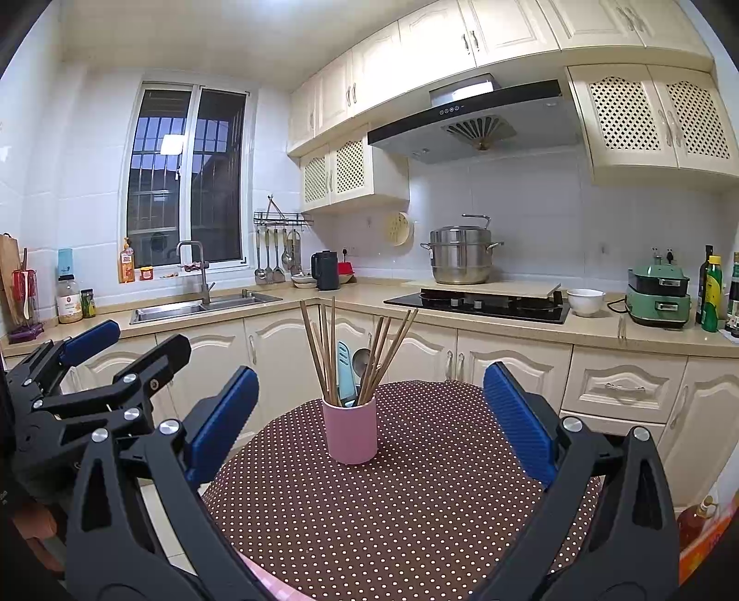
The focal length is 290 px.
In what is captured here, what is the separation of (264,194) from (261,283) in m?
0.602

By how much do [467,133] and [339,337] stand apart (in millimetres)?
1130

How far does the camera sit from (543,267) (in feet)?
3.816

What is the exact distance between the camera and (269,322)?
4.207ft

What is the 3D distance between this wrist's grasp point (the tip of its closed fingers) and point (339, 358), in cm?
33.1

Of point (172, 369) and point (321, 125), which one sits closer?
point (172, 369)

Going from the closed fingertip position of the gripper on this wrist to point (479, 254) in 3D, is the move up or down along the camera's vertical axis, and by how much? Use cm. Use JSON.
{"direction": "up", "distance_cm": 16.5}

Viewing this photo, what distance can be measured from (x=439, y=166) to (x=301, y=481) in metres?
1.588

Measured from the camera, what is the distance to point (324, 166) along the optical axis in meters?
1.733

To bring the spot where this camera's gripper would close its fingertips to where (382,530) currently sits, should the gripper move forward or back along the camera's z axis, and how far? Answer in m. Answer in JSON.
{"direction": "forward", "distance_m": 0.112}

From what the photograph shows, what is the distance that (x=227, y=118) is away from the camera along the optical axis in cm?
156.7

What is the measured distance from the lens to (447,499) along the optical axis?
0.932ft

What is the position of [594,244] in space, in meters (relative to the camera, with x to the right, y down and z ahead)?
(0.981, -0.184, 0.963)

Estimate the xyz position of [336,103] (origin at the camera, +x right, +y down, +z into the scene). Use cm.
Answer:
(-20.9, -107.3, 142.5)

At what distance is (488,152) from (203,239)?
1753 millimetres

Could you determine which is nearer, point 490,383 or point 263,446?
point 490,383

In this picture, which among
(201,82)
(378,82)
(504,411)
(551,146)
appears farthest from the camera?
(201,82)

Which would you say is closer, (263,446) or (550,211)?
(263,446)

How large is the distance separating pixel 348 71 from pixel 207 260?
1458mm

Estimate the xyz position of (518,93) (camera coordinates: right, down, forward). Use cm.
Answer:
(48.7, -63.6, 68.8)

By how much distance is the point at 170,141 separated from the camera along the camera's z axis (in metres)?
1.327

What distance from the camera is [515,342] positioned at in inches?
30.66

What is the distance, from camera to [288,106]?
1.798 meters

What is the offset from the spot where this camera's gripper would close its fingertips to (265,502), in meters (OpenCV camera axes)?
(-0.140, 0.249, 0.147)

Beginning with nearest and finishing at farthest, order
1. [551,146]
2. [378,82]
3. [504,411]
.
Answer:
[504,411], [551,146], [378,82]

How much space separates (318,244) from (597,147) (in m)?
1.875

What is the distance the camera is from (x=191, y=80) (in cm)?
127.5
